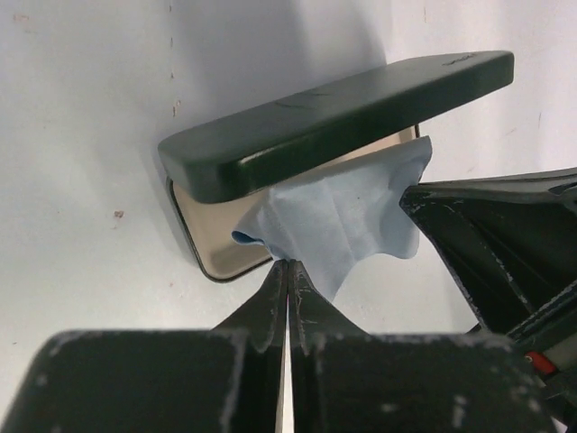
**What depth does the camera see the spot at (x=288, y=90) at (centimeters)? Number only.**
19.9

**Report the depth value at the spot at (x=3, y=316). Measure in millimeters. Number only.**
157

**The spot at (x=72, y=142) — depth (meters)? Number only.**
0.155

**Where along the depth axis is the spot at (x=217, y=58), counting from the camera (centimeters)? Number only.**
17.6

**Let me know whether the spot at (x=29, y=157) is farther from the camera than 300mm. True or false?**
false

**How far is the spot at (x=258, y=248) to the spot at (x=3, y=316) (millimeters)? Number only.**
125

